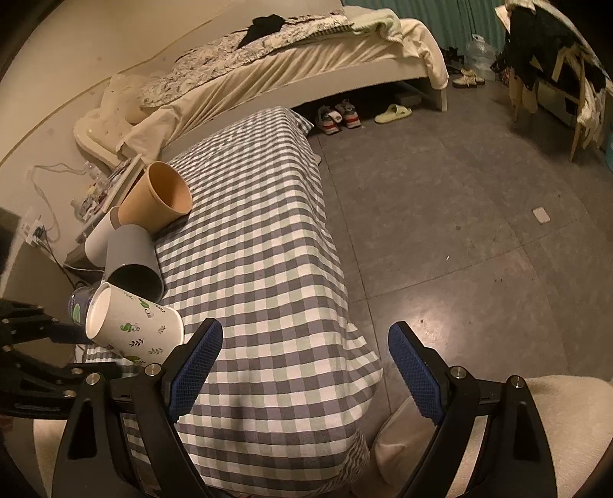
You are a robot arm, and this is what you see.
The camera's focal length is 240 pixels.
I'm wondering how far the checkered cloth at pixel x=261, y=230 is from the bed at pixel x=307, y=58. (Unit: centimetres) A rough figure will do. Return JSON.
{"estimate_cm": 113}
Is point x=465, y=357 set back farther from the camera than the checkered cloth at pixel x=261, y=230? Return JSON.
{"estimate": true}
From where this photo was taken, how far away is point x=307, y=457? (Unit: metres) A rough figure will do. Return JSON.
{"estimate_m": 0.11}
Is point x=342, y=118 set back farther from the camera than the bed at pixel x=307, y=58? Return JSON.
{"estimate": true}
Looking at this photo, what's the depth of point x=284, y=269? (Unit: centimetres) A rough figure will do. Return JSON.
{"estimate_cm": 20}
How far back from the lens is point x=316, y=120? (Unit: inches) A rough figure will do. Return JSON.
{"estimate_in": 48}
